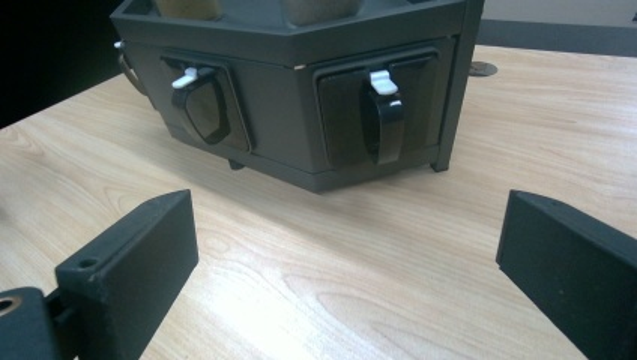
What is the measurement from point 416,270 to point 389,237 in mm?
32

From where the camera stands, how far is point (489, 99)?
368 mm

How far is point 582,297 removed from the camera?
0.230 feet

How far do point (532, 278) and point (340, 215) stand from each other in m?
0.182

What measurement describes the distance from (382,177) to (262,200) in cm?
10.7

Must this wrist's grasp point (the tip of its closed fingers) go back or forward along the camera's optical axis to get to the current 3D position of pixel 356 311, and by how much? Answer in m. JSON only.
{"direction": "forward", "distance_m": 0.088}

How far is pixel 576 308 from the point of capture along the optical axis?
72 mm

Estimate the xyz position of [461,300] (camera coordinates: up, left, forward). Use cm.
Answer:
(-7.4, -8.8, 19.8)

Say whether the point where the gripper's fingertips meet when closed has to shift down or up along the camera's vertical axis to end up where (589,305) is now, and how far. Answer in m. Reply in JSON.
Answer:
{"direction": "down", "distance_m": 0.020}

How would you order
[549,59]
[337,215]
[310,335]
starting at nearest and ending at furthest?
[310,335]
[337,215]
[549,59]

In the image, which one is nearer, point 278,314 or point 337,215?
point 278,314

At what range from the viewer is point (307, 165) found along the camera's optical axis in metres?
0.256

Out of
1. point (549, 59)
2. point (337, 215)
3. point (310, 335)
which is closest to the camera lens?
point (310, 335)

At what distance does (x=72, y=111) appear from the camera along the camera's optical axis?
46.0 cm

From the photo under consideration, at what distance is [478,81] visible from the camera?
40.3 cm

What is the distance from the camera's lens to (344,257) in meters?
0.232

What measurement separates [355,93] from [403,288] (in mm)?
129

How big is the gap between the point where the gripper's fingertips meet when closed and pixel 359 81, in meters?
0.116

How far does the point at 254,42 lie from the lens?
0.664 feet

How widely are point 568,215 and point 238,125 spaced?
23.5 centimetres

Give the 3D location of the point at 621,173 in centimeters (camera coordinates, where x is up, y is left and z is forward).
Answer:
(0.5, -24.4, 26.2)

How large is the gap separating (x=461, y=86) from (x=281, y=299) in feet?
0.639

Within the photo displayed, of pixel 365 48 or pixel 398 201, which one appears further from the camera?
pixel 398 201

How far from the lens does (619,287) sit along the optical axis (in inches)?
2.45

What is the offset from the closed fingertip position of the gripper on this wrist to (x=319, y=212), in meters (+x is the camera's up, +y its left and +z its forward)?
(-0.020, 0.008, 0.154)

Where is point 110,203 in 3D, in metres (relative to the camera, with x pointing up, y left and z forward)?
(-0.022, 0.195, 0.304)
